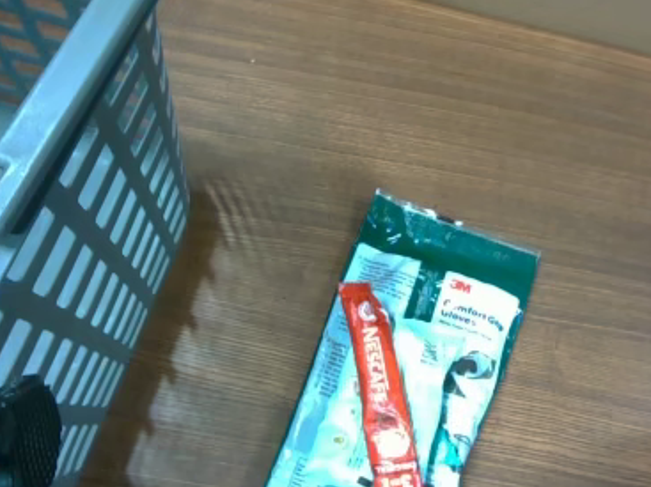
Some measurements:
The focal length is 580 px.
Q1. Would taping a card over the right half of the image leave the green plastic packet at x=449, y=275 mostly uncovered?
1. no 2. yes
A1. 1

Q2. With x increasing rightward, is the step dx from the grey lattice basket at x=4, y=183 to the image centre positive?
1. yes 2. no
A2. 1

